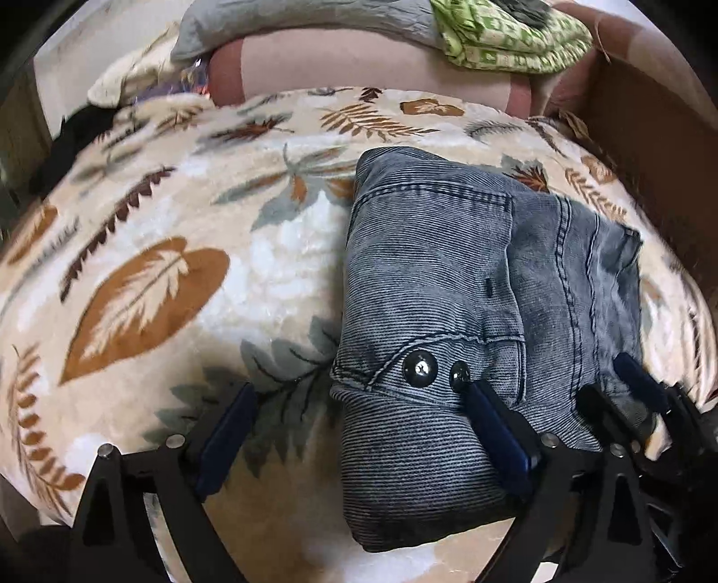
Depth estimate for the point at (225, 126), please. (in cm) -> 32.7 centimetres
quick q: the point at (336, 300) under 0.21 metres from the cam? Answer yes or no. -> yes
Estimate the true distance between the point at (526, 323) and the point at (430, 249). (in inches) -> 2.4 inches
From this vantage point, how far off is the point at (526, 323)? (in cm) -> 11.5 centimetres
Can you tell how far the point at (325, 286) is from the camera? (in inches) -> 6.6 inches
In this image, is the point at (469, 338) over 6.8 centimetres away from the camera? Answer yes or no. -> yes
